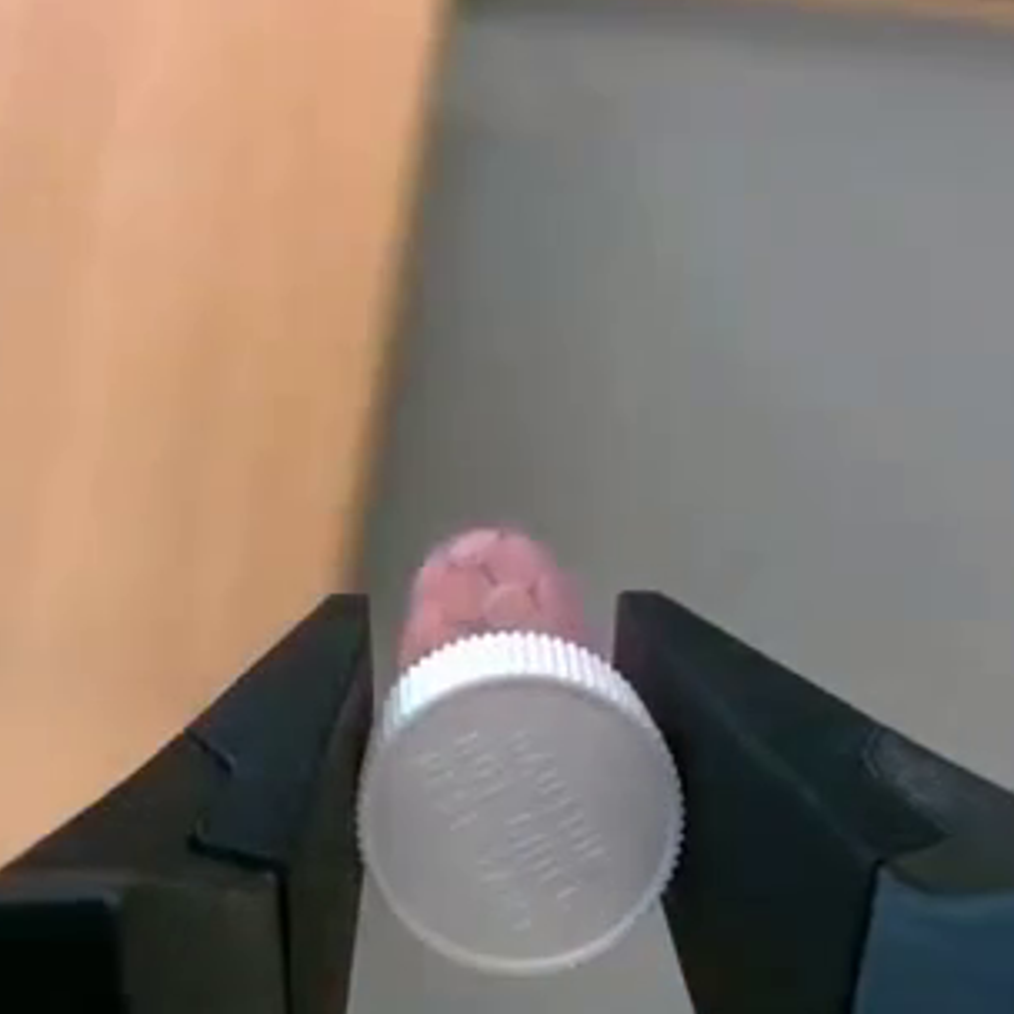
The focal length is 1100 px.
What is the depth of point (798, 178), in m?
0.23
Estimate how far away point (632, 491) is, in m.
0.23
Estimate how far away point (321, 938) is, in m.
0.07
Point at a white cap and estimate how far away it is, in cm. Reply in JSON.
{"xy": [598, 748], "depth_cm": 8.5}
